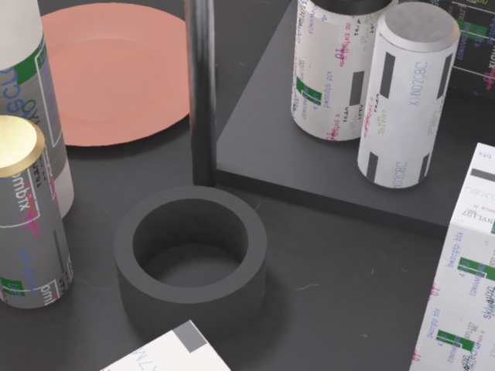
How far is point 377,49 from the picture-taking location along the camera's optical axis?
0.57 meters

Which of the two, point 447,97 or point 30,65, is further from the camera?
point 447,97

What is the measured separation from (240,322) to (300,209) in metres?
0.12

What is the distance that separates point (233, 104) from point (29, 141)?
0.26m

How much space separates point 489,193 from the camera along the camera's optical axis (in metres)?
0.43

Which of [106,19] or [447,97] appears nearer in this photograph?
[447,97]

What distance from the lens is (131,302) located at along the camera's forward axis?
0.56m

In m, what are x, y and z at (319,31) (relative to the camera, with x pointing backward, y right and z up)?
(-0.606, 0.050, 0.108)

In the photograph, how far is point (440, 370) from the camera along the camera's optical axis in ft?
1.63

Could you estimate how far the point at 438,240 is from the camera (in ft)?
2.08

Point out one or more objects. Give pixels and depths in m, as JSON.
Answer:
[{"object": "can", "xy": [406, 93], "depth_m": 0.574}]

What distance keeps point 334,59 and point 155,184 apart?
6.59 inches

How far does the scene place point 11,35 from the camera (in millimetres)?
514

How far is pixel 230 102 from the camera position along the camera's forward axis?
2.414ft

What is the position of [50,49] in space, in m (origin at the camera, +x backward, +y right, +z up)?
(-0.773, -0.175, 0.122)

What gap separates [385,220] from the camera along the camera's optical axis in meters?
0.64

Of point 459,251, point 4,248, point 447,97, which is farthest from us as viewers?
point 447,97

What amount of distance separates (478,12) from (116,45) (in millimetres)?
317
